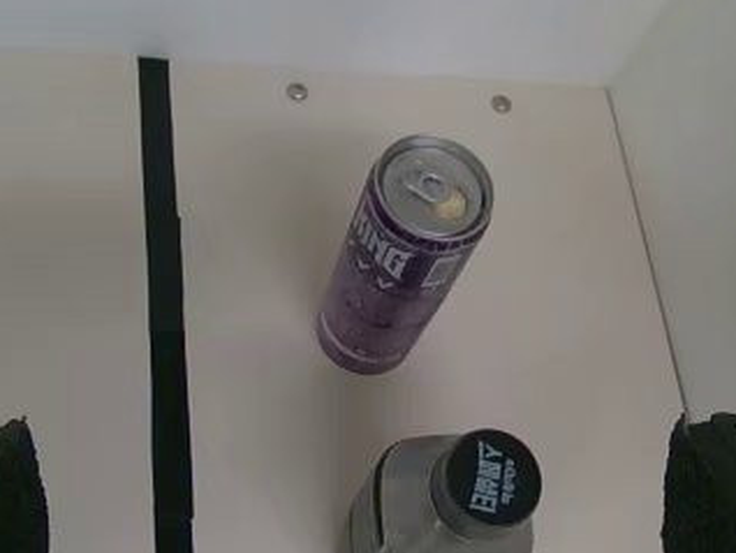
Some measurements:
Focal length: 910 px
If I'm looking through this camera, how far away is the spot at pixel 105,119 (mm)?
Roughly 565 mm.

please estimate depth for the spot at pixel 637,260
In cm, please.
60.2 cm, roughly.

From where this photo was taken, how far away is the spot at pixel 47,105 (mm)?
It's about 562 mm away.

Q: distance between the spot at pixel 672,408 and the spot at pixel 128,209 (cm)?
About 34.9 cm, straight-line.

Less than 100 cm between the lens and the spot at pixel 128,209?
yes

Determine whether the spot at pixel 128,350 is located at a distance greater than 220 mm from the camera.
yes

